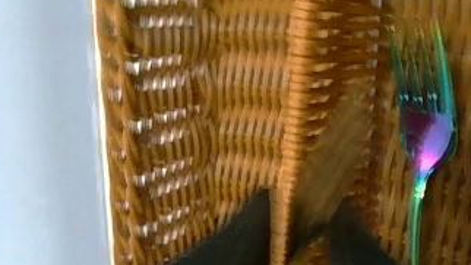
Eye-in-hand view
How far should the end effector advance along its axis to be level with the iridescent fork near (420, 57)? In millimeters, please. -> 73
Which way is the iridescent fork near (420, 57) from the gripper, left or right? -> right
